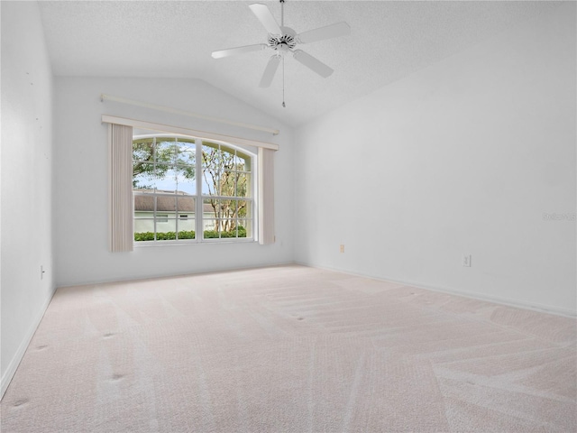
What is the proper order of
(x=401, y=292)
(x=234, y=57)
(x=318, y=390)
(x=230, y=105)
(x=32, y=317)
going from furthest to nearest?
(x=230, y=105), (x=234, y=57), (x=401, y=292), (x=32, y=317), (x=318, y=390)

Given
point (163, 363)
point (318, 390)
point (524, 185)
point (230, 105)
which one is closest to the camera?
point (318, 390)

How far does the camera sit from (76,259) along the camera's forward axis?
13.0 feet

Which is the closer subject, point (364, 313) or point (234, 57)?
point (364, 313)

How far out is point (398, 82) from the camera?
4.02 m

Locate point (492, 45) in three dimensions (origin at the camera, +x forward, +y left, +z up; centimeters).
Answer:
(312, -205, 171)

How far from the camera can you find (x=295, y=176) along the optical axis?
5.86 meters

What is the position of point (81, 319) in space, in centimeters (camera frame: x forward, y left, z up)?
(259, 173, -86)

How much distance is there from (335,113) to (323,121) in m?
0.31

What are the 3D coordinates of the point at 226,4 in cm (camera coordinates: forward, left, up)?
(312, 62, 212)

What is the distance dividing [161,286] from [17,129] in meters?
2.41

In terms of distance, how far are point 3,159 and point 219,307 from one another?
6.49ft

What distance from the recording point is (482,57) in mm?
3199

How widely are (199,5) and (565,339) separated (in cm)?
416

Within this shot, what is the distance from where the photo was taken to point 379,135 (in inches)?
169

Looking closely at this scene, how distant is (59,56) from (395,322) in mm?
4473

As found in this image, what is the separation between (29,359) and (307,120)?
15.9ft

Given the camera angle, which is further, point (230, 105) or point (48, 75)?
point (230, 105)

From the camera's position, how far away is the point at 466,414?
4.35 feet

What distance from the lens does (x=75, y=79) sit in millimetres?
4008

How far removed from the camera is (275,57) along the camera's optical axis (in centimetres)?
286

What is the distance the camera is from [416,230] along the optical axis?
3836mm

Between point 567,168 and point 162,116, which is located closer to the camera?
point 567,168
